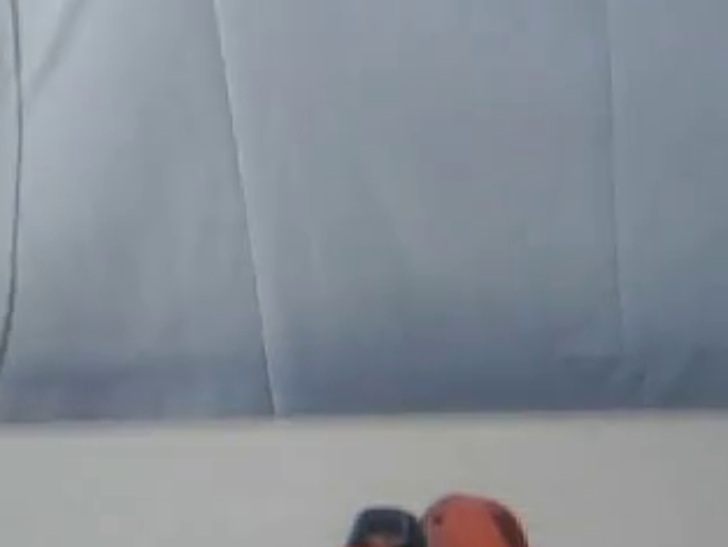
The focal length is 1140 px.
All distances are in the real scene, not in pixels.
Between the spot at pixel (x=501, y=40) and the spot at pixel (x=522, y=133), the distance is six centimetres.
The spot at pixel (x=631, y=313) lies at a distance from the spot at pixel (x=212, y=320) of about twenty-nine centimetres.
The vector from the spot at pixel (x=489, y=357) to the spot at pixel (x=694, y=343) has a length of fourteen centimetres.
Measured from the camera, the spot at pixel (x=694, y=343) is seventy-five centimetres away.
